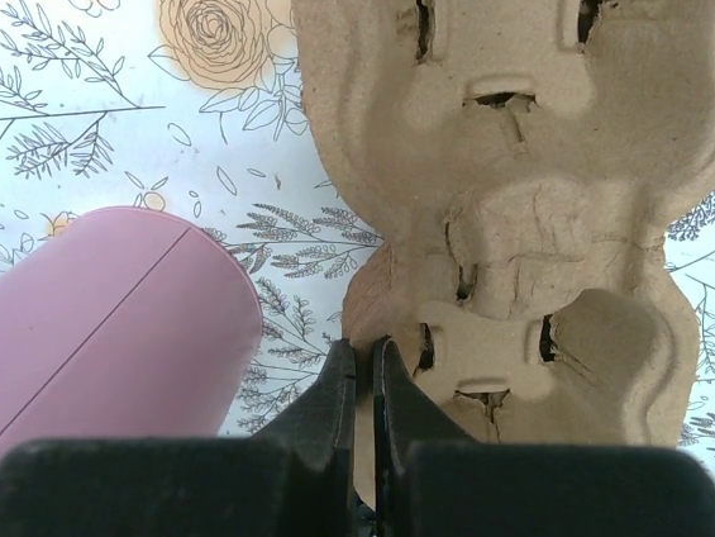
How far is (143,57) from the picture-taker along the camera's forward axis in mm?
186

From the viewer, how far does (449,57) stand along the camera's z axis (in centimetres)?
12.9

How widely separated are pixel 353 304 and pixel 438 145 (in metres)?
0.051

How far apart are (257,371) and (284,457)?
232mm

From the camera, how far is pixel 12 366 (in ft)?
0.445

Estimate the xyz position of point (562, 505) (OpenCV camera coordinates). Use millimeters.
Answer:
(13, 15, 30)

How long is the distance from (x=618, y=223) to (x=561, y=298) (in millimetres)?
23

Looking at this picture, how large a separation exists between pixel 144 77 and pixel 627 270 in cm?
17.7

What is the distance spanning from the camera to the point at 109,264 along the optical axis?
0.183 m

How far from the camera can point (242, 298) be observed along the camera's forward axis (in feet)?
0.730

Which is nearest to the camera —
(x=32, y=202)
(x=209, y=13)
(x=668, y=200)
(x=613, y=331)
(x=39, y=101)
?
(x=668, y=200)

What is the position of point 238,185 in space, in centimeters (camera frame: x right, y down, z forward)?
(-4.9, -3.4, 20.7)

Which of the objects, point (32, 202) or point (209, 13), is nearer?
point (209, 13)

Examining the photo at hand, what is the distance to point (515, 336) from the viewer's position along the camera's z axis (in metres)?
0.150

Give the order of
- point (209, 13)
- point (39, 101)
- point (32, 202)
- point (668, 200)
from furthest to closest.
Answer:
point (32, 202), point (39, 101), point (209, 13), point (668, 200)

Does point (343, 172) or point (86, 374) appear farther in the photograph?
point (86, 374)

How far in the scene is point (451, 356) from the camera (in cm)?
15.1

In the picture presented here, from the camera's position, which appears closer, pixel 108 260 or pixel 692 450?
pixel 108 260

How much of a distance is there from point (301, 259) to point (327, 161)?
109 millimetres

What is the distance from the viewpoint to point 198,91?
0.622 feet

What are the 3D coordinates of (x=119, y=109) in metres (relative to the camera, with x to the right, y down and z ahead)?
(-0.092, -0.061, 0.196)

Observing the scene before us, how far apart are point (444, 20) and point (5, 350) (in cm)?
14.8

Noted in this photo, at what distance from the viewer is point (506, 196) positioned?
0.117m
